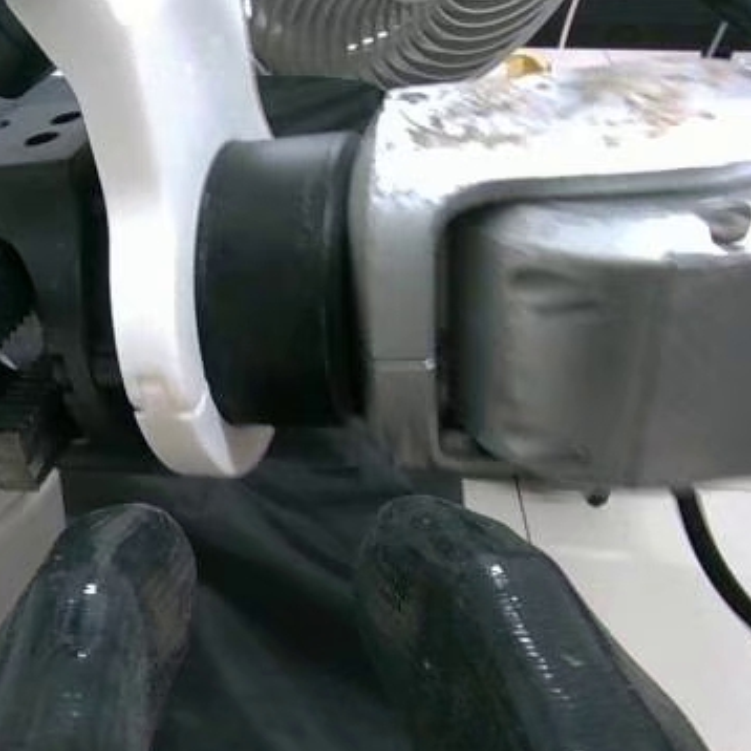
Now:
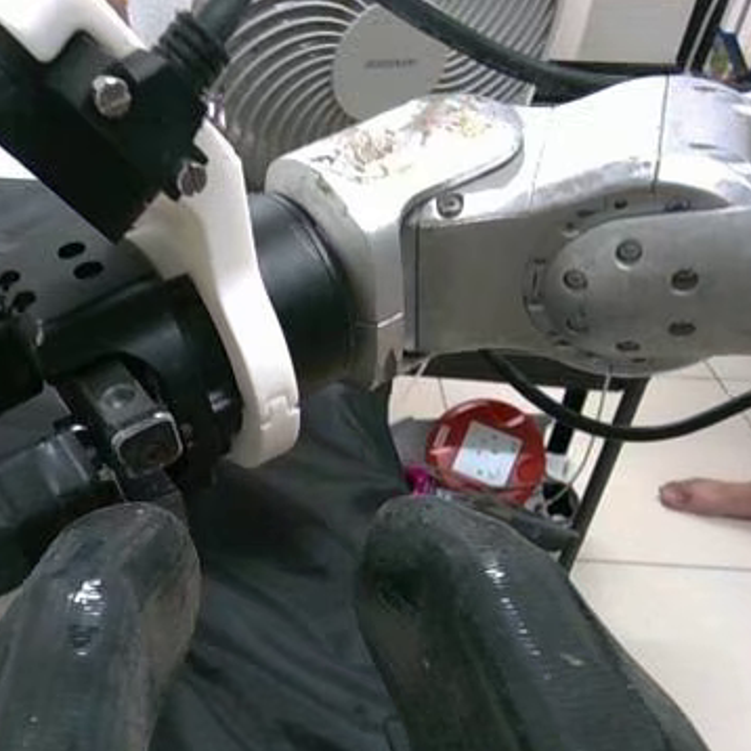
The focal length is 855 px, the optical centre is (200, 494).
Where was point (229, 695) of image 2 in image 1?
[258, 604]
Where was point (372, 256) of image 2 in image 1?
moved
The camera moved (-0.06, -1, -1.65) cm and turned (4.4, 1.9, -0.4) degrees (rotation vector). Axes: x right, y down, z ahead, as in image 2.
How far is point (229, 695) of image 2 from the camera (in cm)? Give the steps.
Same point in image 1: (258, 604)
Lens distortion: small
With the camera's turn undone = (258, 604) rotated by (-4.4, -1.9, 0.4) degrees = (229, 672)
Shift in y = 672 - 695 = -23 px
Pixels from centre = 672 - 494 = 178 px
Depth = (focal length × move down - pixels from centre × move ahead) / shift = (855 × (-1) - 178 × (-1.65)) / (-23) = (-855 - (-293.7)) / (-23) = -561.3 / (-23) = 24.4 cm
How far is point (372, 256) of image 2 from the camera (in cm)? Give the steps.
Same point in image 1: it moved, so can't triangulate
Depth ≈ 18.2 cm
